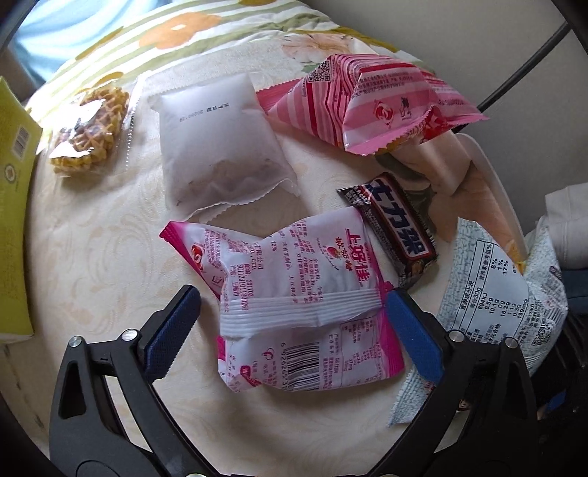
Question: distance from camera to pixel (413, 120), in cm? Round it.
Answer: 9

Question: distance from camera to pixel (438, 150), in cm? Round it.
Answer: 15

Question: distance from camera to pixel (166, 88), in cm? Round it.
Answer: 15

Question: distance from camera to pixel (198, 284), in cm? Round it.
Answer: 11

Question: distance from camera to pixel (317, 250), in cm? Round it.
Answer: 9

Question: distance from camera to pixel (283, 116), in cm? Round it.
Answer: 14

